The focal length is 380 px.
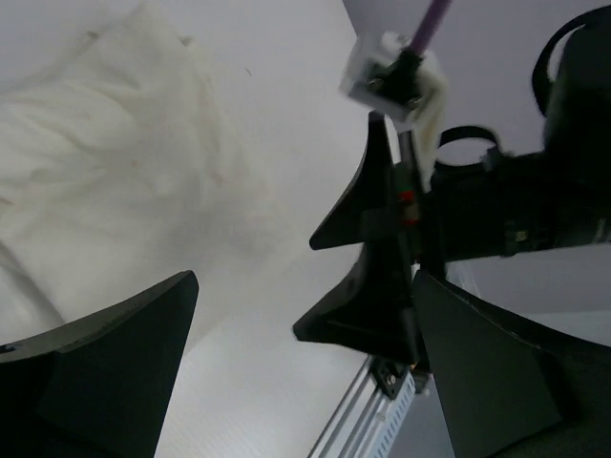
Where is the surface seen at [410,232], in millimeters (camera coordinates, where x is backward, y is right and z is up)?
(-171, 47, 1)

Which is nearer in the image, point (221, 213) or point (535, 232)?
point (535, 232)

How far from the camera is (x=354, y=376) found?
509 mm

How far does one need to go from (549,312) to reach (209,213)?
75.3 cm

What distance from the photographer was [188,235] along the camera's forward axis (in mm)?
354

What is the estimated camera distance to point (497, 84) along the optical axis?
61.9cm

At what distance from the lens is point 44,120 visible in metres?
0.280

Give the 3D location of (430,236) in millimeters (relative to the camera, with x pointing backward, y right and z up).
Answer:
(-181, 59, -1)

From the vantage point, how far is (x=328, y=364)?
0.475 m

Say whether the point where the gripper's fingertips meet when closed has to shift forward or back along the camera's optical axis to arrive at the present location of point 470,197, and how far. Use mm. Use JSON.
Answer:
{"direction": "forward", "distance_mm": 51}

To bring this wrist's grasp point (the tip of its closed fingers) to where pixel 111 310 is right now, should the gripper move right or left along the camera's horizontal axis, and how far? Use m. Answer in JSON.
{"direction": "left", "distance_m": 0.051}

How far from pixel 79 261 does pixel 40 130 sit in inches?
4.03

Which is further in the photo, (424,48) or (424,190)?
(424,190)

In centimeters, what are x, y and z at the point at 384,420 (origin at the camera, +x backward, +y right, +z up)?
(-54.1, 11.1, -26.9)

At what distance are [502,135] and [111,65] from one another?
2.014ft

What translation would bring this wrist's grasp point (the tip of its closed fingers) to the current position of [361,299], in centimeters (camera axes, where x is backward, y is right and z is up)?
(-6.2, 3.2, -1.9)

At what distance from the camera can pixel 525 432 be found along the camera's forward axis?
74mm

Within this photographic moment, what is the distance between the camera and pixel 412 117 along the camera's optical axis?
0.578 ft

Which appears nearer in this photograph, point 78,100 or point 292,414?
point 78,100

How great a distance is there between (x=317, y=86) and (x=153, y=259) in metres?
0.354

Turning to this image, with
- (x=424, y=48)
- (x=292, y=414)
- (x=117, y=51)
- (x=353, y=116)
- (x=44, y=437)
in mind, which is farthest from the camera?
(x=353, y=116)

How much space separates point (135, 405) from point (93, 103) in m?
0.291

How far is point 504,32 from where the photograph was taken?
57.8cm

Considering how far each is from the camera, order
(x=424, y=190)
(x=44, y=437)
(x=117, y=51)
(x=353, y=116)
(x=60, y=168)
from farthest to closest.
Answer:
(x=353, y=116) → (x=117, y=51) → (x=60, y=168) → (x=424, y=190) → (x=44, y=437)

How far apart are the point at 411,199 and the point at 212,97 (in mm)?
298

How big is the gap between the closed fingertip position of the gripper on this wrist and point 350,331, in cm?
9.4

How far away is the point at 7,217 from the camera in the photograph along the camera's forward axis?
0.255m
